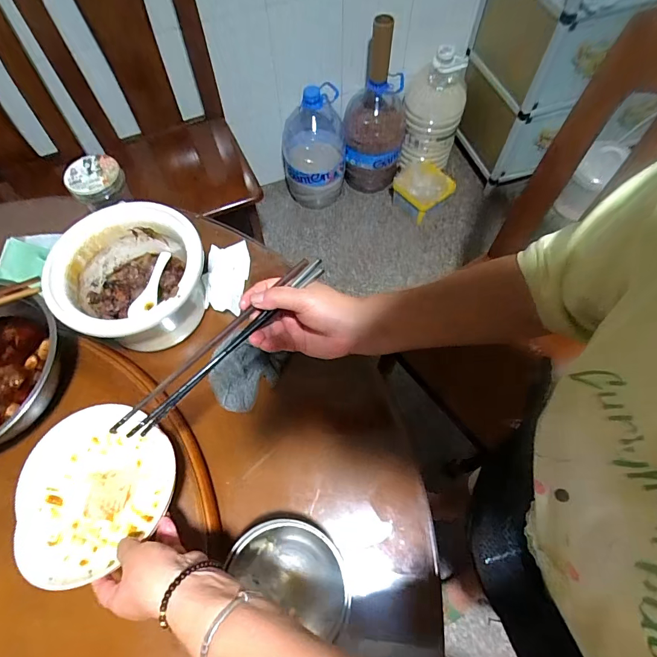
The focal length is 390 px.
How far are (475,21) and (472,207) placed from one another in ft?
1.933

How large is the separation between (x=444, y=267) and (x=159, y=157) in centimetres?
109.4

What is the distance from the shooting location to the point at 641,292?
270 mm

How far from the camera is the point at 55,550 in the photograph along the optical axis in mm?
402

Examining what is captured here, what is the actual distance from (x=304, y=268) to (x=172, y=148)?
1.176m

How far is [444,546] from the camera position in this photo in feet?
3.623

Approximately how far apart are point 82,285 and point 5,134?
92.3cm

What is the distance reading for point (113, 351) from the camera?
57.7cm

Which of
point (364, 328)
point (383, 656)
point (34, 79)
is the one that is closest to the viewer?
point (364, 328)

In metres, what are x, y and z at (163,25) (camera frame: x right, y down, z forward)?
(-0.438, -0.801, 1.055)

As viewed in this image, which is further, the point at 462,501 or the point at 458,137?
the point at 458,137

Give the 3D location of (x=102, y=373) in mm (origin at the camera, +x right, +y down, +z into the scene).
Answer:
(-322, 64, 547)

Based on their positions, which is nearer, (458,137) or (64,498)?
(64,498)

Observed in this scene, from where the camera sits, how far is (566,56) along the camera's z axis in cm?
110.2

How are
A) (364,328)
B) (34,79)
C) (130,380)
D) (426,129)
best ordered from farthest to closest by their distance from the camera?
(426,129) → (34,79) → (130,380) → (364,328)

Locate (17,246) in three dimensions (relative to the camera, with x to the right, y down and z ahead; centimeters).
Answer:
(-48.9, -12.9, 60.6)

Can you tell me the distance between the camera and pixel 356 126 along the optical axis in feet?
4.679

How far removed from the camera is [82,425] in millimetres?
476

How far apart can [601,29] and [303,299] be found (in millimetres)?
1233

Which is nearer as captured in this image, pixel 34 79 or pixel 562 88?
pixel 34 79

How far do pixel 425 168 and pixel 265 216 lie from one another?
668 millimetres

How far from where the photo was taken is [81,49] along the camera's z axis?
103.2cm

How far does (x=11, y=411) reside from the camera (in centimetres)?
49.7
